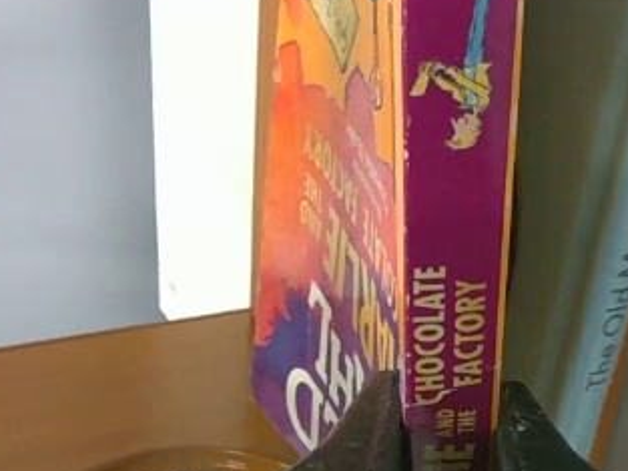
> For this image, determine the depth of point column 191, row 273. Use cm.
51.0 cm.
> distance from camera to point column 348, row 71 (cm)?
18.2 cm.
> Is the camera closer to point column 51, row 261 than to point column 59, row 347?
No.
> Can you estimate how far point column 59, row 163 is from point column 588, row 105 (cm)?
47.9 cm.
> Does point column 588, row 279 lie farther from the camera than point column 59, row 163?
No.
